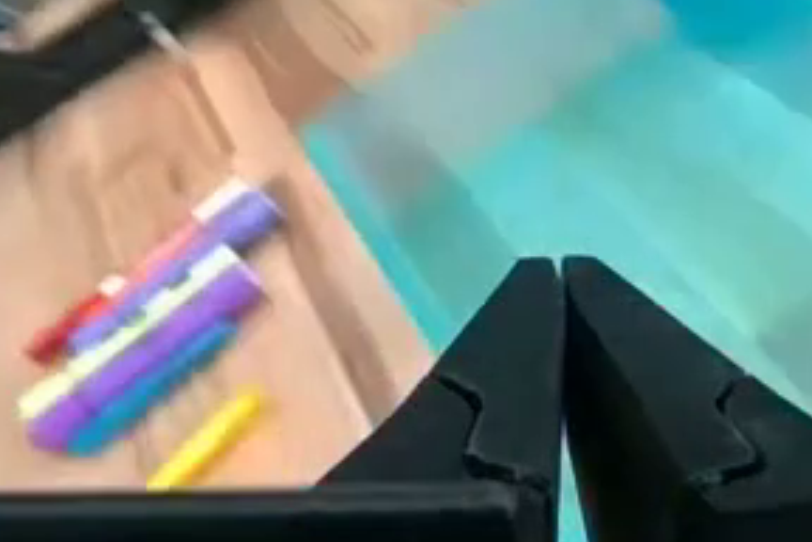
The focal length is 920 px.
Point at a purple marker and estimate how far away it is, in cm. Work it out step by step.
Position in the image: (232, 221)
Opposite edges: (67, 343), (264, 195)
Span in pixels = sqrt((264 - 67)**2 + (343 - 195)**2) = 246 px
True span ~ 11.7 cm
Distance = focal length * true span / span in pixels = 920 * 11.7 / 246 = 43.8 cm
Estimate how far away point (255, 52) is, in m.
0.589
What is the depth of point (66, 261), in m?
0.515
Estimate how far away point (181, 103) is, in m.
0.583
